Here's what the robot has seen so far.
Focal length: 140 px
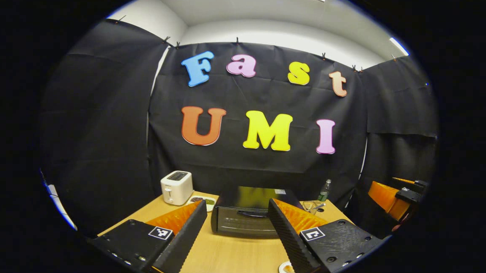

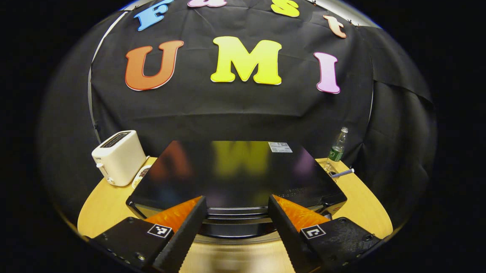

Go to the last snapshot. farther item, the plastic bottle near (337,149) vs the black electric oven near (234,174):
The plastic bottle
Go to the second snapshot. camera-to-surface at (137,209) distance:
0.11 m
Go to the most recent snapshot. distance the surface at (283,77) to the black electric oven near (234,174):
0.57 m
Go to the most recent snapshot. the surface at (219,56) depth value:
0.50 m
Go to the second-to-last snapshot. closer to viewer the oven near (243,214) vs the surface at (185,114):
The oven near (243,214)
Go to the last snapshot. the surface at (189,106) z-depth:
0.54 m
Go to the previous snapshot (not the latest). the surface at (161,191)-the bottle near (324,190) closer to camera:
The bottle near (324,190)
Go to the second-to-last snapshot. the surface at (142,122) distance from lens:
0.71 m
